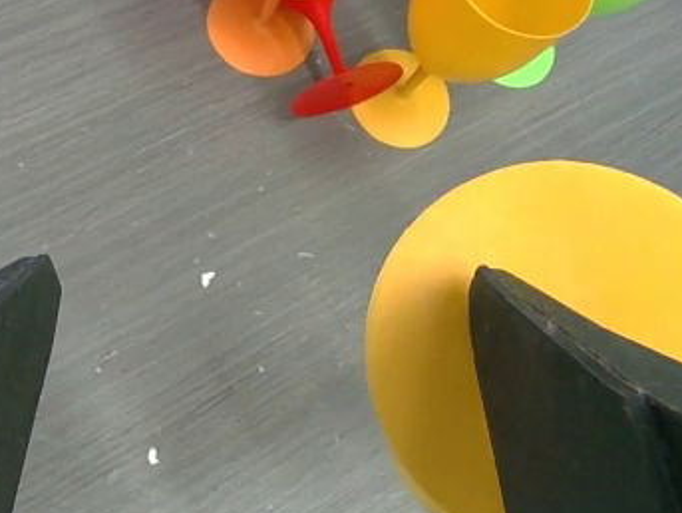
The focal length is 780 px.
(1) If you measured from the camera, would the point at (609, 414) or the point at (348, 394) be closer?
Solution: The point at (609, 414).
(2) Which sits closer to the camera, the point at (171, 480) or the point at (681, 245), in this frame?
Solution: The point at (681, 245).
(3) Of the point at (291, 462) and the point at (456, 438), which one is farther from the camera?
Solution: The point at (291, 462).
(4) Judge whether the point at (130, 406) lies more than 60 cm away from the camera. (yes/no)
Solution: No.
(5) How far would I have to move to get from the point at (130, 406) to the point at (609, 414) in a straight line?
Solution: Around 38.3 cm.
(6) Measure the point at (171, 480) to the point at (348, 394), straight line.
Solution: Around 11.5 cm.
(7) how far is it the point at (456, 438) to the point at (681, 245)
Solution: Around 5.6 cm.
